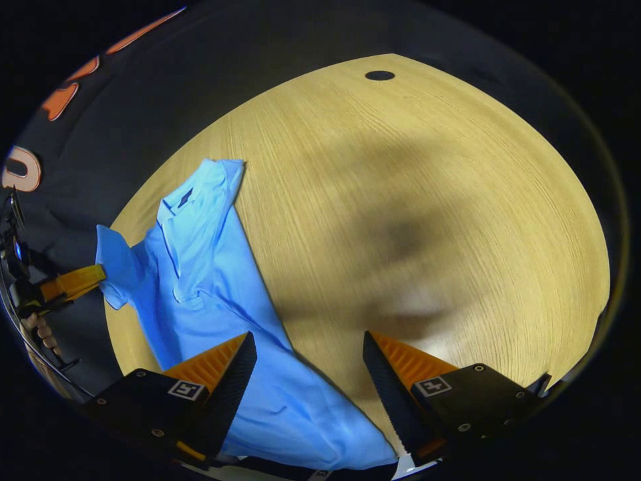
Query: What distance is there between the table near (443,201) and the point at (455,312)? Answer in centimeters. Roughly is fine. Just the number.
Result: 11
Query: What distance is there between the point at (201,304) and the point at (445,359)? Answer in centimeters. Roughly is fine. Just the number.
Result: 26
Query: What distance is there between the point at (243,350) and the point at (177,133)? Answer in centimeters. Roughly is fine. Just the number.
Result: 53
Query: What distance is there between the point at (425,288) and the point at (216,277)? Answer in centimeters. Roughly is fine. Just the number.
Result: 21
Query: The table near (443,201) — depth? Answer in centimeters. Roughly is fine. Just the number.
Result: 17
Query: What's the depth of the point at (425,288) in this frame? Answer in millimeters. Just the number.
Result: 151
